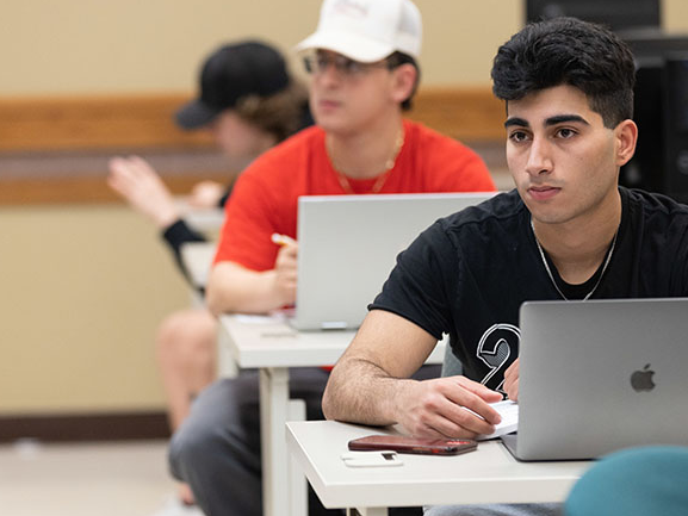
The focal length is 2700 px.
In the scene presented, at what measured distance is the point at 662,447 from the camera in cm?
260

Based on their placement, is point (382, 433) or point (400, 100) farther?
point (400, 100)

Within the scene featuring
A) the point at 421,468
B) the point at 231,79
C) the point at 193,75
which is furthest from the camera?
the point at 193,75

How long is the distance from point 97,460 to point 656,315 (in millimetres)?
6582

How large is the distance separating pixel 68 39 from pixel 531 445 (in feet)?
21.8

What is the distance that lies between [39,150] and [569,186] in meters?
6.06

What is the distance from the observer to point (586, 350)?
3.08 metres

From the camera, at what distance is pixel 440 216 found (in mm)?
5053

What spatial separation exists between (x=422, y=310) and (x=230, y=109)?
13.2 ft

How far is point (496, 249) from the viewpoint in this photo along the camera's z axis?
4031 mm

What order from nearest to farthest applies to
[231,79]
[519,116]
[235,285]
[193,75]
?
[519,116], [235,285], [231,79], [193,75]

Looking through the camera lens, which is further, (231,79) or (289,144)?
(231,79)

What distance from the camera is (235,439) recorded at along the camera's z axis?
18.7ft

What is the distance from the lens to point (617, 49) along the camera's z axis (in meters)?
3.89

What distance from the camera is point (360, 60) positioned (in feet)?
19.1

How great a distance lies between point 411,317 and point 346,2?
81.3 inches

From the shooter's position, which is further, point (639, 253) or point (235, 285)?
point (235, 285)

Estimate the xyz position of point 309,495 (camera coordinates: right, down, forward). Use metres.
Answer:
(-0.07, 0.50, 5.70)

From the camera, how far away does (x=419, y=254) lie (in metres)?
4.06

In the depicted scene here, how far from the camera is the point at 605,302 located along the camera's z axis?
10.1 ft

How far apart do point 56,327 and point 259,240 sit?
4175 mm

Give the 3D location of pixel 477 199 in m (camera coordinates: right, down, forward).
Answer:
(0.25, -0.11, 5.05)

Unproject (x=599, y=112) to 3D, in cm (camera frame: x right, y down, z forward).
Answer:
(37, -21, 389)
